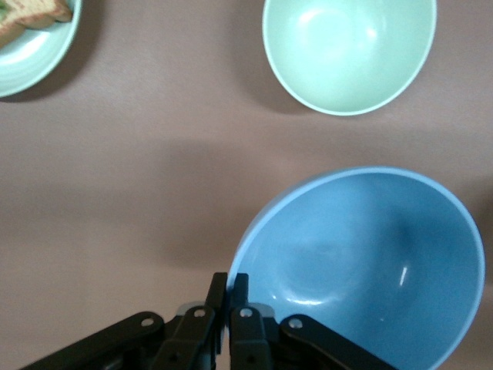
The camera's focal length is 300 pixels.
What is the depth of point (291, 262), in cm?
18.8
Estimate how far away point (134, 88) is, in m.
0.284
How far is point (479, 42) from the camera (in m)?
0.289
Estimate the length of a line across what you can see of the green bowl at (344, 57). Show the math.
Physical size: about 12.7 cm
Edges: (267, 57), (426, 57)
Apparent size = 426 - 267 = 159 px
